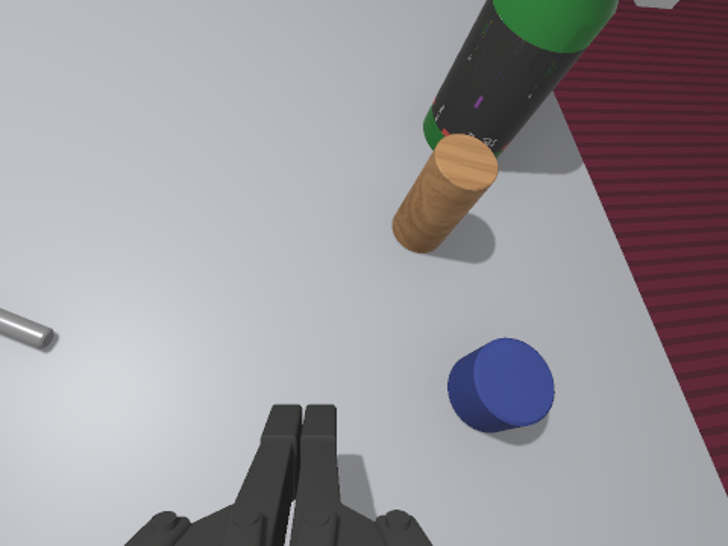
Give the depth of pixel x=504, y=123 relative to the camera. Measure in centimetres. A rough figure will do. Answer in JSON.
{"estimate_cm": 25}
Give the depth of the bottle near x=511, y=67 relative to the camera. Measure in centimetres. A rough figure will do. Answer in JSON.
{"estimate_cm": 22}
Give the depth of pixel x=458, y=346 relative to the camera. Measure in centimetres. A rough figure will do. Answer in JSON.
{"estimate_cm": 24}
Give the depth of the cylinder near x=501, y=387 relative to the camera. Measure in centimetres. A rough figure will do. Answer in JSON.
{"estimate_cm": 20}
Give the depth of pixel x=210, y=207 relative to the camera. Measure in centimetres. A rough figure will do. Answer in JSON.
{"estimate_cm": 23}
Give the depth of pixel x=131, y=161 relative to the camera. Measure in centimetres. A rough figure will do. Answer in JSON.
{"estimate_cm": 23}
